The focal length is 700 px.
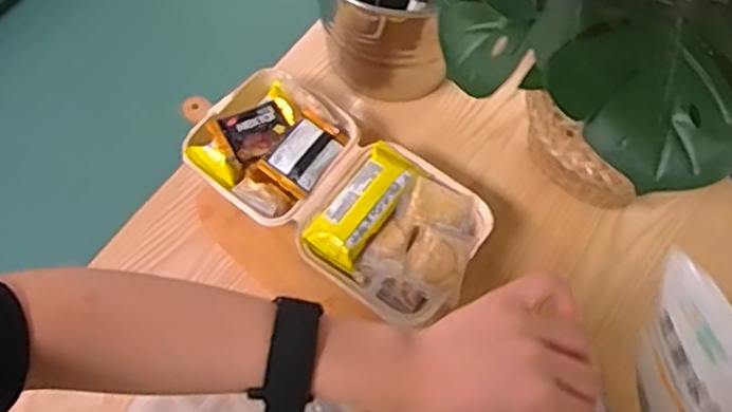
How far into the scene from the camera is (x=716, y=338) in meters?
0.42

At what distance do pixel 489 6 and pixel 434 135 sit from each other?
27.5 centimetres

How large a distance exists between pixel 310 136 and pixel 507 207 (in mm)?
216

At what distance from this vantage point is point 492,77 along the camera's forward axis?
0.48 m

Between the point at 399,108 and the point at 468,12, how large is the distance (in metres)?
0.27

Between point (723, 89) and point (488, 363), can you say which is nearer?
point (488, 363)

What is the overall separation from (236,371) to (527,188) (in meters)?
0.45

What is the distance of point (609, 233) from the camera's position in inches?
28.29

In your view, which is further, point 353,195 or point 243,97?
point 243,97

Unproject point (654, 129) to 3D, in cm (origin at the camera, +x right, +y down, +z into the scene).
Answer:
(16.5, -4.4, 39.7)

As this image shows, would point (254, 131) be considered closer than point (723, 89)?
No

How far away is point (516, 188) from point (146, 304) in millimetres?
464

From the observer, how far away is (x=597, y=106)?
40.2 cm

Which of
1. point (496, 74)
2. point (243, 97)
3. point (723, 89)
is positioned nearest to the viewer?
point (723, 89)

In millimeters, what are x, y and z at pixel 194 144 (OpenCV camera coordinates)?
(-168, -60, 679)

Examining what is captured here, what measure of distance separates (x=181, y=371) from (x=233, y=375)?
2.7 cm

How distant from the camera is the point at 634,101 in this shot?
401 mm

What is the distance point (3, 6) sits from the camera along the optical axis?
3.774 ft

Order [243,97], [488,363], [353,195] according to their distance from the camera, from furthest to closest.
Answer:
[243,97] > [353,195] > [488,363]

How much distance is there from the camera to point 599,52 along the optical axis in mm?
414

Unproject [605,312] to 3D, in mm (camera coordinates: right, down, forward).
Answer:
(235, 104, 684)

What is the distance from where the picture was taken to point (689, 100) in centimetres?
39.9

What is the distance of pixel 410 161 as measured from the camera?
678mm
